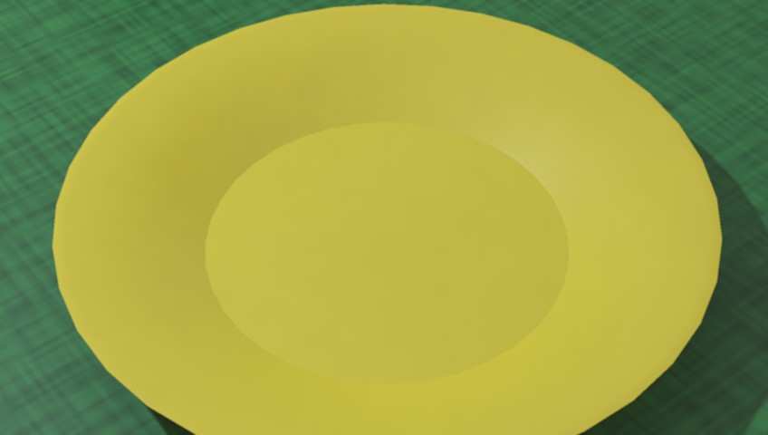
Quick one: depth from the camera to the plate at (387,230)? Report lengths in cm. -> 38.2 cm
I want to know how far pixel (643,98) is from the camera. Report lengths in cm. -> 39.8 cm
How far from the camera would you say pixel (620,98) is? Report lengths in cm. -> 40.0 cm
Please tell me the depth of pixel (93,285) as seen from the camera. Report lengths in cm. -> 35.2 cm
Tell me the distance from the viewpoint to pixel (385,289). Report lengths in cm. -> 36.7 cm
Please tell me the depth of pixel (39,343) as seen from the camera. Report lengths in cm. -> 36.0 cm
